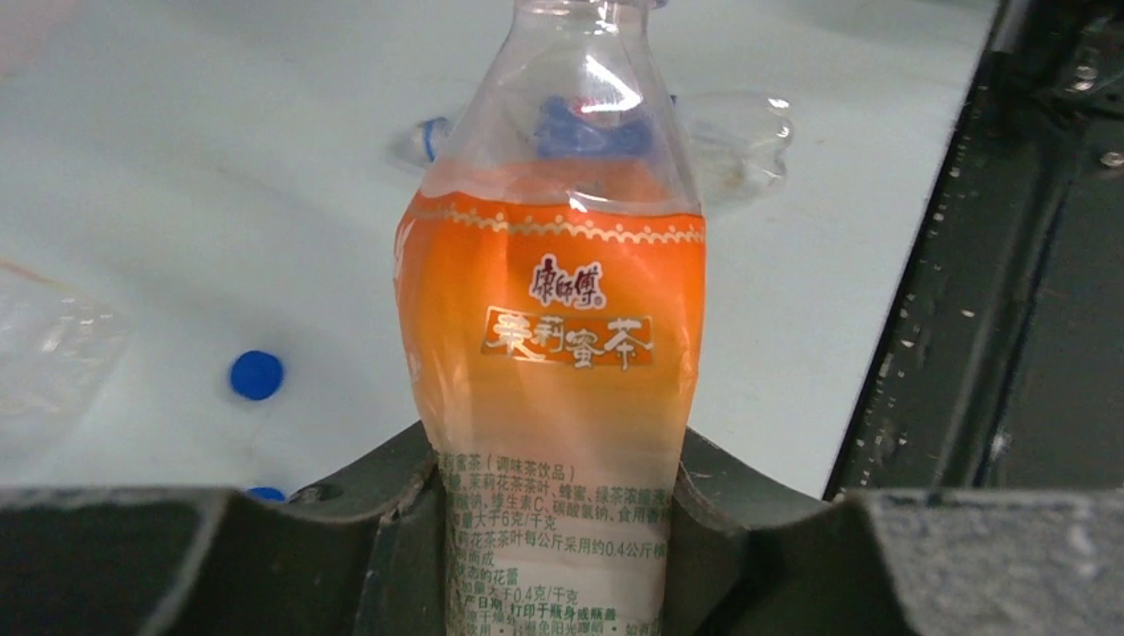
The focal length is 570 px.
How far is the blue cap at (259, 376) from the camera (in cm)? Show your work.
Real size ~ 3.2 cm
Endpoints: (231, 369), (281, 382)
Size in the image = sqrt((281 - 231)**2 + (382 - 369)**2) = 52 px
Depth = focal length * real size / size in the image = 570 * 3.2 / 52 = 35.1 cm
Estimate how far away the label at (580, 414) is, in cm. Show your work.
Real size ~ 3.9 cm
Endpoints: (420, 414), (688, 414)
Size in the image = 688 - 420 = 268 px
Depth = focal length * real size / size in the image = 570 * 3.9 / 268 = 8.3 cm
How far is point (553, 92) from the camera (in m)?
0.101
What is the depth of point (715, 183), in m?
0.363
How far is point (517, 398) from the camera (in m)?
0.078
